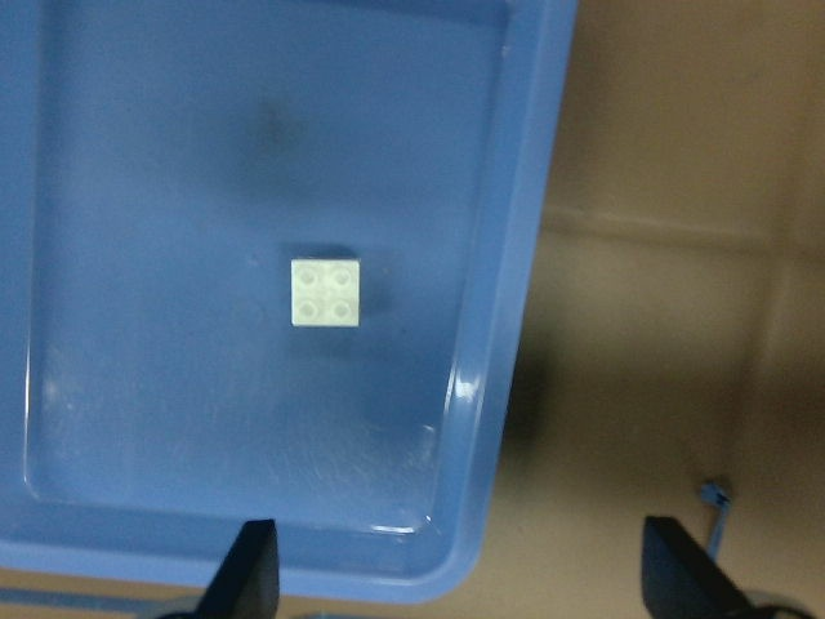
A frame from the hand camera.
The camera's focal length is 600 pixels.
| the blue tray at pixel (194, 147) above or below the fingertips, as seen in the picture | Above |
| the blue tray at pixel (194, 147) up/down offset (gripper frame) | Up: 12.7 centimeters |
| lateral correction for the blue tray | Left |
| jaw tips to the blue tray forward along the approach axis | 16.9 centimeters |
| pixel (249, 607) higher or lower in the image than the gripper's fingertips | Lower |
